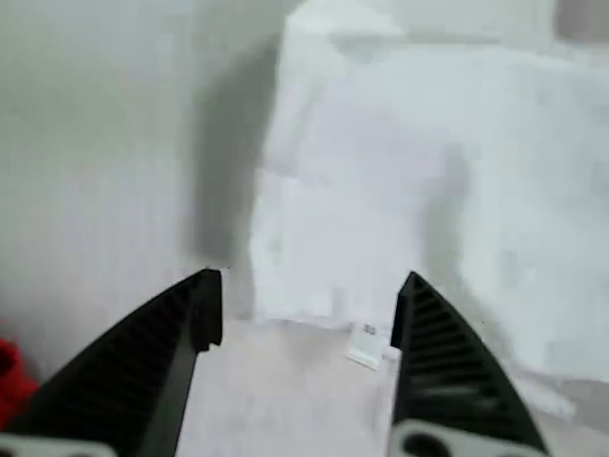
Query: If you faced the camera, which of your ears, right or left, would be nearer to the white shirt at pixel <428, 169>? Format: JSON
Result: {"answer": "left"}
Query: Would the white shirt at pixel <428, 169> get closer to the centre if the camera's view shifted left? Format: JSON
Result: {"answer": "no"}
